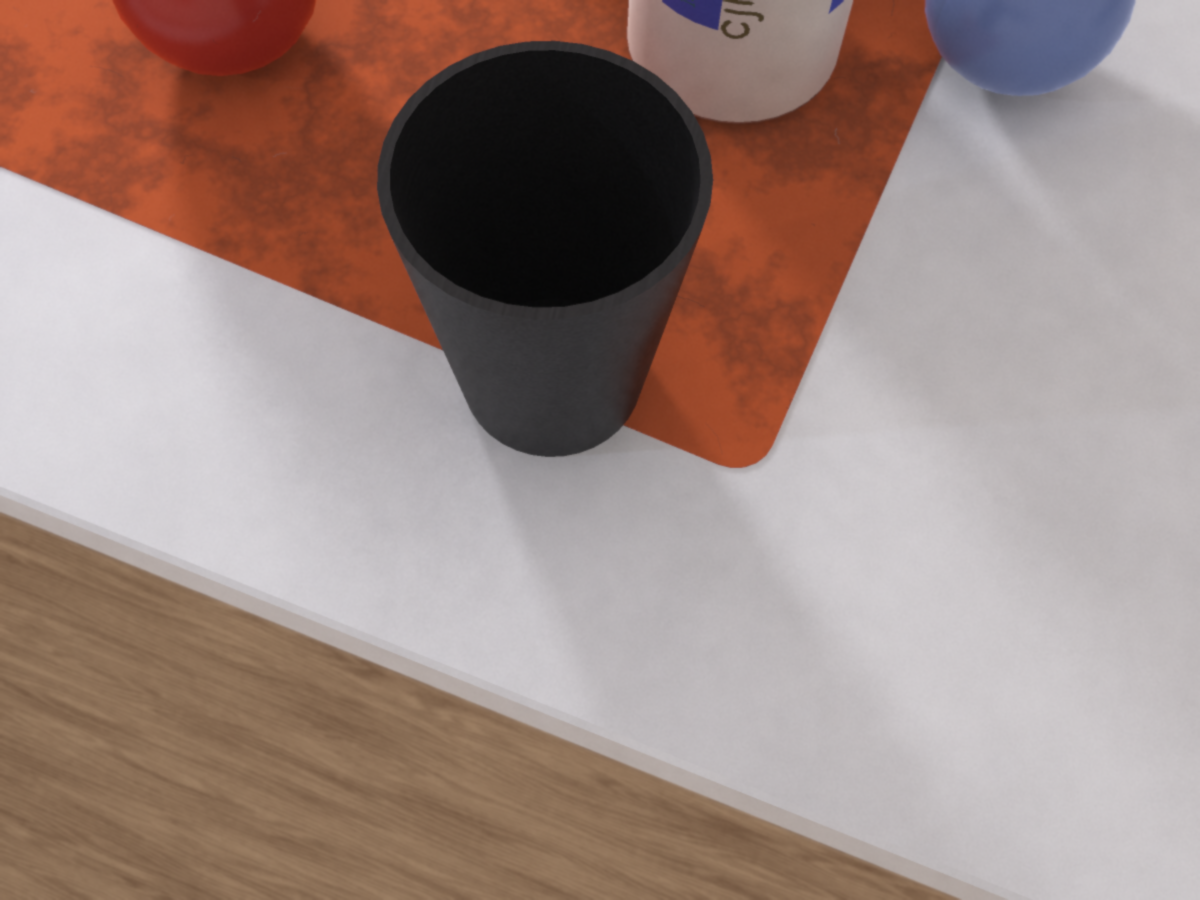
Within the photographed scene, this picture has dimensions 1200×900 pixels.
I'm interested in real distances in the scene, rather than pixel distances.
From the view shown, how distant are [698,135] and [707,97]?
0.124 meters

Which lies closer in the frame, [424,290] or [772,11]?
[424,290]

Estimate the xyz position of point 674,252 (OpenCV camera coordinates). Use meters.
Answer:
(0.017, -0.046, 0.302)

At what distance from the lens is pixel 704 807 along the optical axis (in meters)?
1.267

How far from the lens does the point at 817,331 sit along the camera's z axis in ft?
1.359

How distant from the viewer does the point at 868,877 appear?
124.3cm

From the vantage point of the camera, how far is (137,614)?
4.380 feet

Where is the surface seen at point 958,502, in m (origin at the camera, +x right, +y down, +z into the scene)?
(0.108, 0.016, 0.392)

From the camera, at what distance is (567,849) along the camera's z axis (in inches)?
49.16

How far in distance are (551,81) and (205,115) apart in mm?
165

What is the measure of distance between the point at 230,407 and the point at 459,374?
0.086 m

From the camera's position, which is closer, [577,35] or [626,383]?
[626,383]

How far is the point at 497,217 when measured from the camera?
1.223 feet

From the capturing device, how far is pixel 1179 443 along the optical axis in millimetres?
401

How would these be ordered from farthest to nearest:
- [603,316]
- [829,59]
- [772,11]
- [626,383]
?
1. [829,59]
2. [772,11]
3. [626,383]
4. [603,316]

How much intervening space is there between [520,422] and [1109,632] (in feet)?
0.592

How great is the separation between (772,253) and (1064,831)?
0.195 m

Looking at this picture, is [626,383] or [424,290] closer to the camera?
[424,290]

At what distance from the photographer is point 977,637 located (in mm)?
375

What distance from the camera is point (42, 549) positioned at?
136.1 cm

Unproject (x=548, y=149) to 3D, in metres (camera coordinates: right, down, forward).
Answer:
(-0.014, -0.082, 0.355)

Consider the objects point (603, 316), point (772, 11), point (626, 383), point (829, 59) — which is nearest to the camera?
point (603, 316)

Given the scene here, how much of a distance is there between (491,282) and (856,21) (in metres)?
0.177
